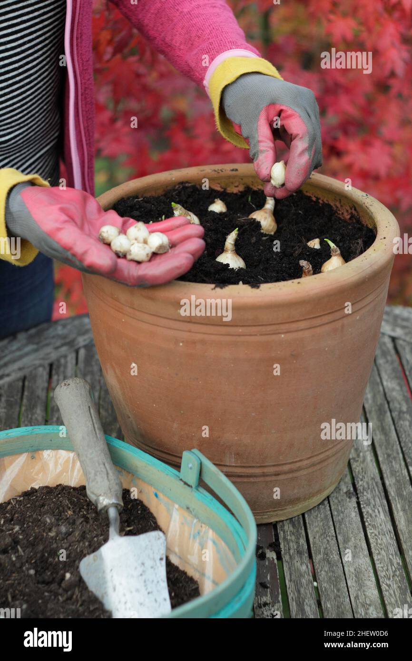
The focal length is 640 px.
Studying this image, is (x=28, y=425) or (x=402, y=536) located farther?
(x=28, y=425)

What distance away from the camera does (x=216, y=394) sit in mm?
950

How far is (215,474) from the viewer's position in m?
0.85

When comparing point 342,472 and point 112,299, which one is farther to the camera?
point 342,472

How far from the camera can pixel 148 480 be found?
97 cm

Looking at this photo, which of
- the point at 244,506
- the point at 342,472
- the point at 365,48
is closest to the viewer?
the point at 244,506

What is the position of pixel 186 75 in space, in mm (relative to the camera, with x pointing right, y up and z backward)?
(-38, 504, -1272)

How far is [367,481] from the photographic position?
1217mm

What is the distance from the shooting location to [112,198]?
1.21m

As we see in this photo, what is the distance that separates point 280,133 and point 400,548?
75cm

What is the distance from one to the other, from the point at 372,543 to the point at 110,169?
7.21 feet

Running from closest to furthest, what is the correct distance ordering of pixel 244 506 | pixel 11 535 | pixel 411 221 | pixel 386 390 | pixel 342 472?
pixel 244 506
pixel 11 535
pixel 342 472
pixel 386 390
pixel 411 221

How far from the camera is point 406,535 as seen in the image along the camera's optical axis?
3.58 feet

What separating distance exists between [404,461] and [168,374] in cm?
56

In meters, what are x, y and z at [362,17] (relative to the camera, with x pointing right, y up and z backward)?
(0.40, 0.80, -1.65)

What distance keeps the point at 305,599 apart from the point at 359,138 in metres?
1.39

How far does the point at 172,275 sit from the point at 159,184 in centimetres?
49

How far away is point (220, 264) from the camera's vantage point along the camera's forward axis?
40.4 inches

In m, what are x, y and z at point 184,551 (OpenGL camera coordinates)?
(-0.03, -0.32, -0.93)

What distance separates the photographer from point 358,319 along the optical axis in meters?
0.98

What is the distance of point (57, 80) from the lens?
120 cm

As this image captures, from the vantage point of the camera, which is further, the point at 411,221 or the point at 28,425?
the point at 411,221

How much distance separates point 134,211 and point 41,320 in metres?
0.53
